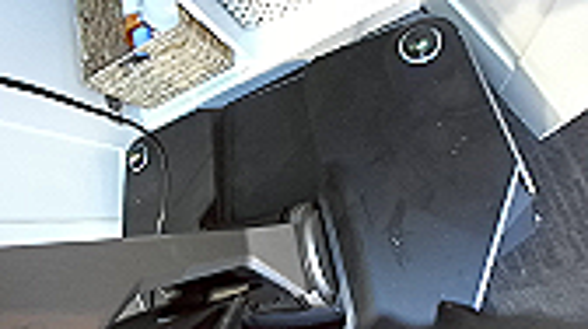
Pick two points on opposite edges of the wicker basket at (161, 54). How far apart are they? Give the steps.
Actual span ≈ 38.3 cm
Edge pixels: (85, 54), (232, 54)
Apparent span = 232 - 85 = 147 px
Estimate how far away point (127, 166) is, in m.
0.635
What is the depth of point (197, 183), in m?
0.545
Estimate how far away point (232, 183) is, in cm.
54.7
